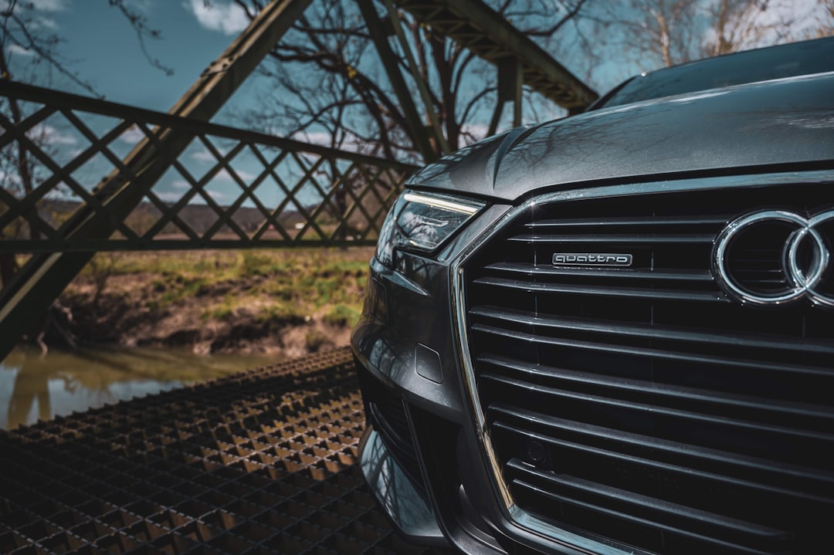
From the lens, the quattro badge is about 85.7 centimeters away.
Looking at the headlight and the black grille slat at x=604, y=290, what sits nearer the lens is the black grille slat.
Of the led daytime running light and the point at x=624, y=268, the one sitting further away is the led daytime running light.
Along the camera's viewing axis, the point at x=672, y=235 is 81.1 centimeters out.
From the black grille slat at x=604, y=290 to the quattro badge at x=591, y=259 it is 4.2 centimeters.
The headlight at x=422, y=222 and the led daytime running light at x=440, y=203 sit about 4.1 centimeters from each other.
